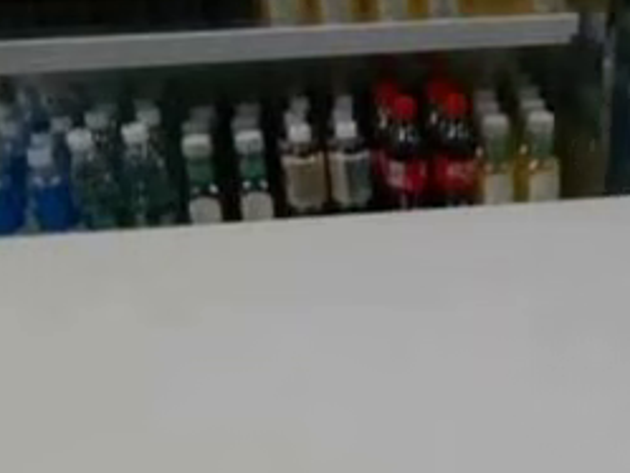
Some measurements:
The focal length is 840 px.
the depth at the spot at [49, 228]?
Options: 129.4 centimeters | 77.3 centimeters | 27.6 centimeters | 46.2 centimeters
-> 129.4 centimeters
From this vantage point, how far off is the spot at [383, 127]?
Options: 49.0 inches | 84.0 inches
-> 49.0 inches
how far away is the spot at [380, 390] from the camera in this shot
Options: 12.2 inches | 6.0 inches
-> 12.2 inches
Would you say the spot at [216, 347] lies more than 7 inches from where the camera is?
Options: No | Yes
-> Yes
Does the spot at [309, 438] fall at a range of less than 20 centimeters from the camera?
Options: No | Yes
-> No
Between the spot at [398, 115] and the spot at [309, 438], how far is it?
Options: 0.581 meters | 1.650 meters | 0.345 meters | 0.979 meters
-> 0.979 meters
